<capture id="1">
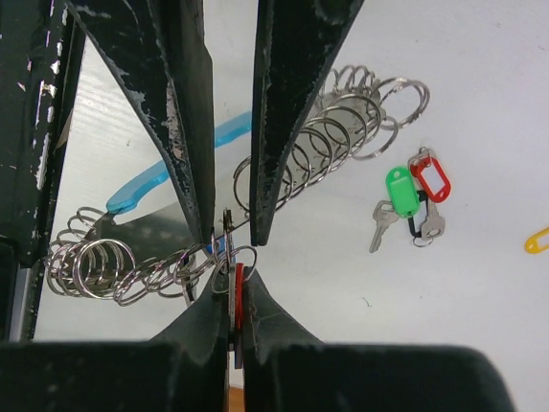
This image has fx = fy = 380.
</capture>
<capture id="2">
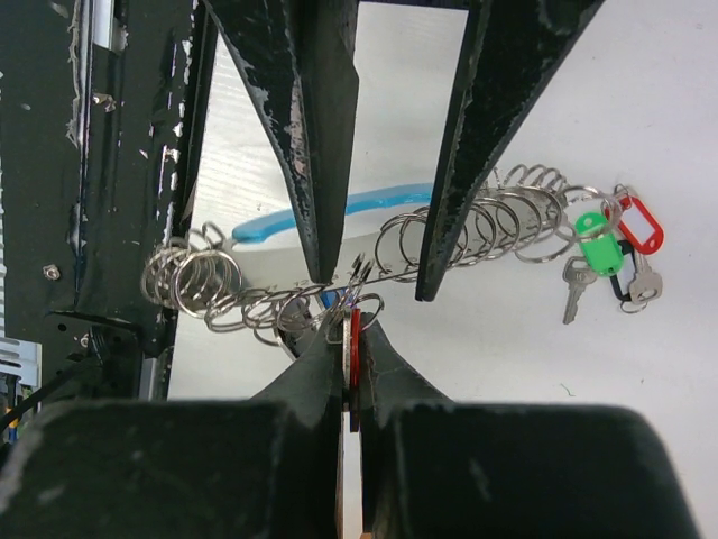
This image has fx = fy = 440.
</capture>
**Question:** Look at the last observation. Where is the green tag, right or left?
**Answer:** right

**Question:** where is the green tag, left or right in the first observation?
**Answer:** right

